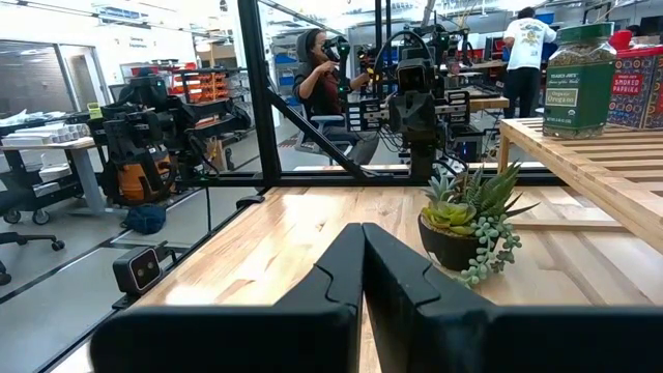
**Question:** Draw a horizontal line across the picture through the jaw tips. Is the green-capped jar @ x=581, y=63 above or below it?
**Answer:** Above.

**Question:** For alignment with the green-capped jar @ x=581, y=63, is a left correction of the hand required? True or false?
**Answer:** False.

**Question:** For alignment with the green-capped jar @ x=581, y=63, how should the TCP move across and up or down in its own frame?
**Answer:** Right: 0.225 m, up: 0.052 m.

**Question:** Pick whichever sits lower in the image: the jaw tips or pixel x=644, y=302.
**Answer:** Pixel x=644, y=302.

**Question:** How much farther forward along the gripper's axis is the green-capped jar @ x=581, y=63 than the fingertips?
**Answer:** Approx. 0.237 m.

